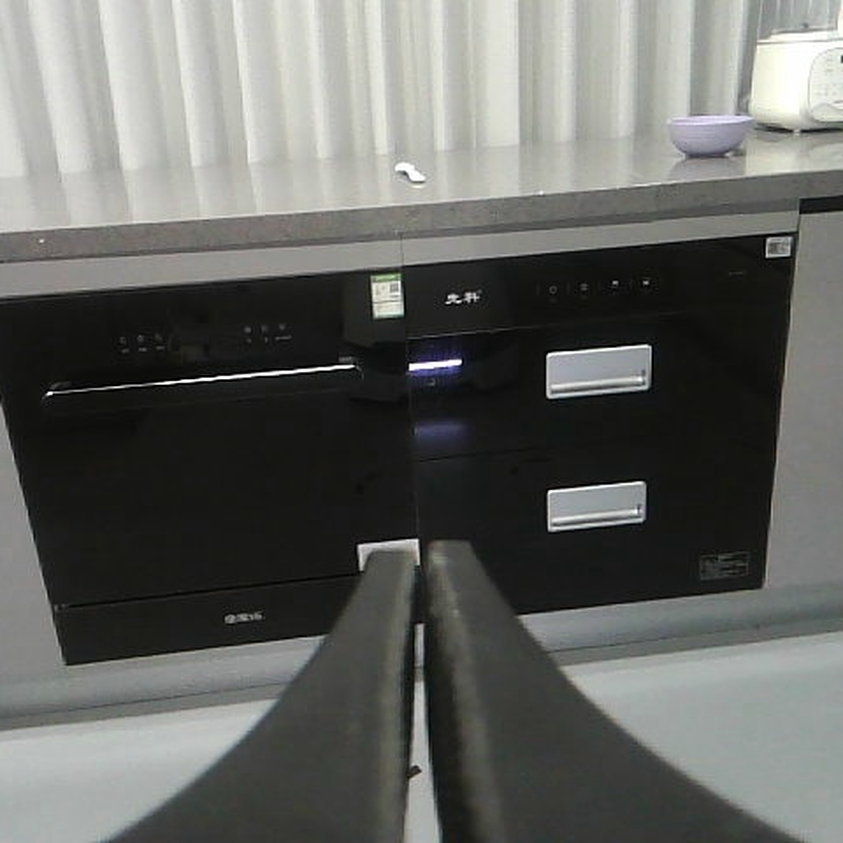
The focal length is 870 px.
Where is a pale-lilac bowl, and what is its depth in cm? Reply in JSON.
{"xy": [705, 132], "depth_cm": 139.5}
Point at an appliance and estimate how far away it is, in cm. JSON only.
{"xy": [817, 69], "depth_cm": 160.8}
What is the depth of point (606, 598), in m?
1.460
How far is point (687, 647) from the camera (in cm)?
153.7
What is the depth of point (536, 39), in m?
1.772
